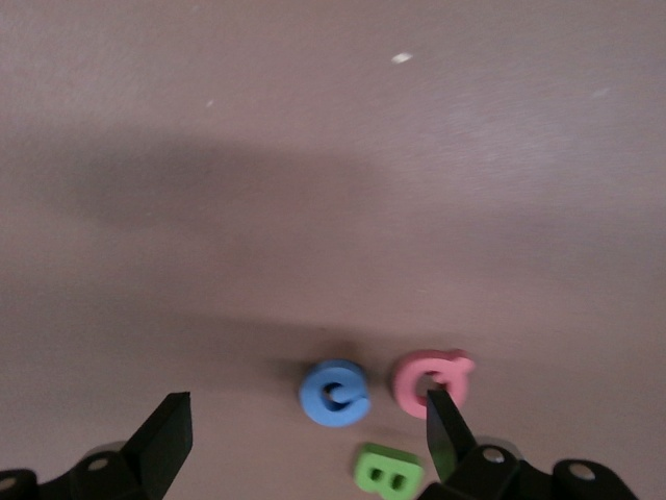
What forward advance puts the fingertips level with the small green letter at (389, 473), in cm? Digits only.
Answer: 3
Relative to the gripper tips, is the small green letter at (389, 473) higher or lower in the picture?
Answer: Lower
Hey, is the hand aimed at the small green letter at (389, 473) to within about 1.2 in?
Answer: No
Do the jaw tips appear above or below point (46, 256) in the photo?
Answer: Below
